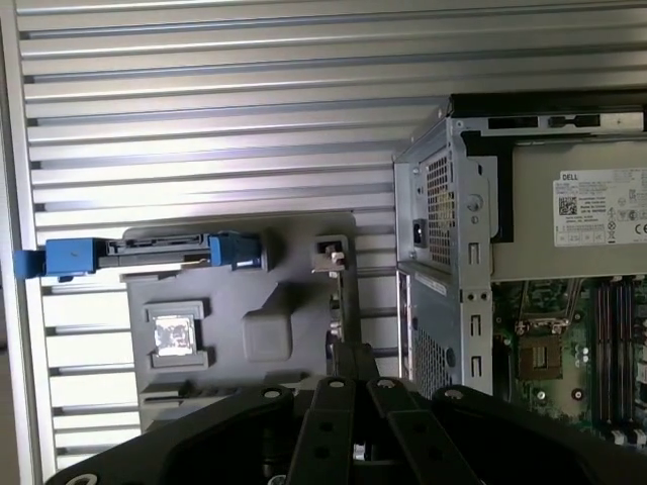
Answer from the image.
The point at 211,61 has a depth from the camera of 14.6 inches.
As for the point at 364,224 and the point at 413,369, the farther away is the point at 364,224.
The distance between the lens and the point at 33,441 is 15.2 inches.
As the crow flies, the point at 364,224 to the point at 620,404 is 11.6 inches.
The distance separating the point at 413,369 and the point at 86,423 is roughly 12.6 inches.
